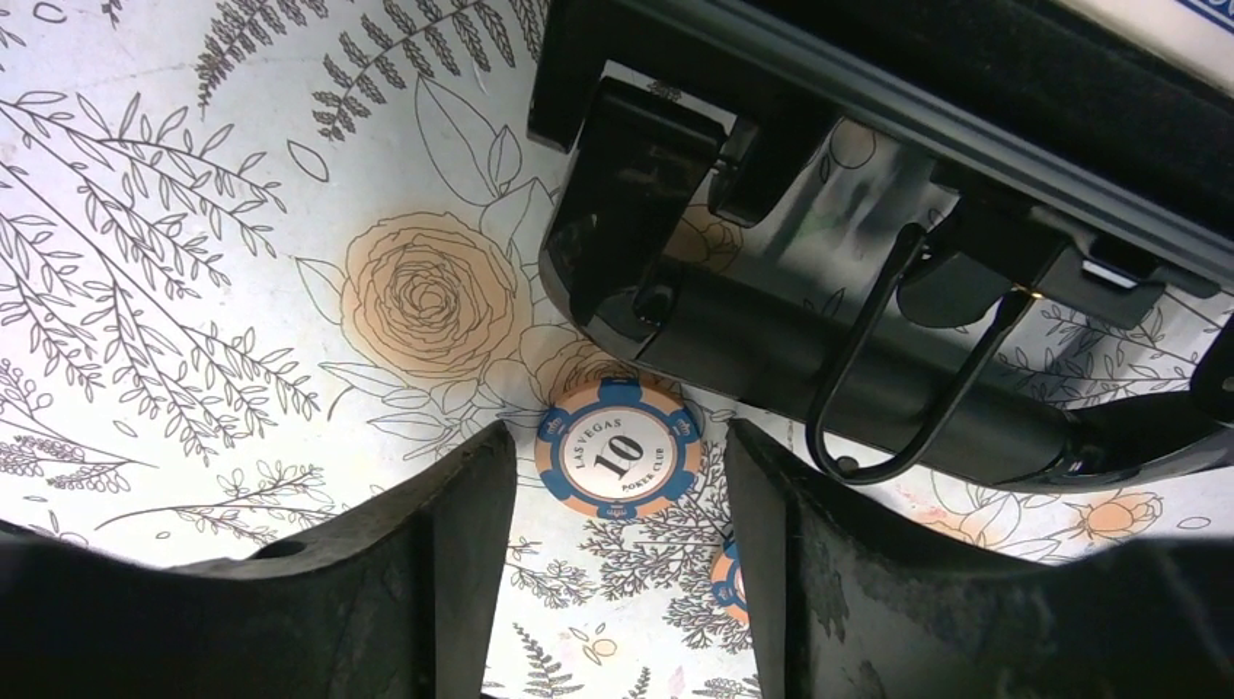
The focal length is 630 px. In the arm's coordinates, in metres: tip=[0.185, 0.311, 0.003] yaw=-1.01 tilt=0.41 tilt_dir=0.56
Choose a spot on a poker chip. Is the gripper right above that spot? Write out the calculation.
Poker chip: at (619, 447)
Where the gripper would land: (619, 433)
Error right in the image ≈ 0.000 m
Error up in the image ≈ -0.002 m
Image right, in the arm's axes = (cos(yaw), sin(yaw)) = (cos(-1.01), sin(-1.01)) = (0.532, -0.847)
Image up, in the arm's axes = (-sin(yaw), cos(yaw)) = (0.847, 0.532)
Move = error right × image right + error up × image up = 0.000 × (0.532, -0.847) + (-0.002) × (0.847, 0.532) = (-0.002, -0.001) m
New position = tip + move = (0.185, 0.311) + (-0.002, -0.001) = (0.183, 0.310) m
Length of the move = √((-0.002)² + (-0.001)²) = 0.002 m
Lined up (within 0.02 m)? 0.002 < 0.02, so yes
